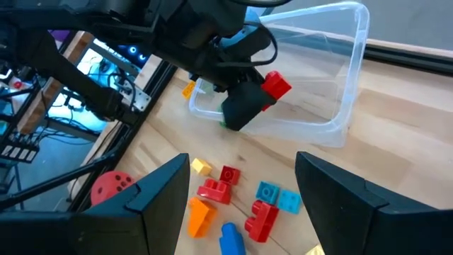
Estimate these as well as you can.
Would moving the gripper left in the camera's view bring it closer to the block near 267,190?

No.

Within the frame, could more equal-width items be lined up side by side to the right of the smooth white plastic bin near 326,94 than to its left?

No.

